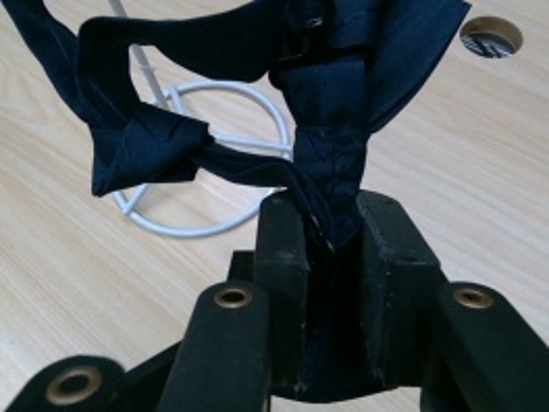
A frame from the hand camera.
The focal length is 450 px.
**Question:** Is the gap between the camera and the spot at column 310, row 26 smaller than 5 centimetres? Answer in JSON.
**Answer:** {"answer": false}

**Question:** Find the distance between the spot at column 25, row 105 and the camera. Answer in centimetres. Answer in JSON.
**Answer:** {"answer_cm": 38.6}

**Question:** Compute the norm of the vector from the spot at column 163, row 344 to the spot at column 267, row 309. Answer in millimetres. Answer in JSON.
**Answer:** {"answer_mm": 228}

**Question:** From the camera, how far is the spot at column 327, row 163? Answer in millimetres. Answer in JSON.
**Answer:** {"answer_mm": 91}

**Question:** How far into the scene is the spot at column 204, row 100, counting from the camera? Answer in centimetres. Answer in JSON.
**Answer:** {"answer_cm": 36.5}

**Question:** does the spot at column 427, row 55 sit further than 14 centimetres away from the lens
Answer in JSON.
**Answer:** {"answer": false}

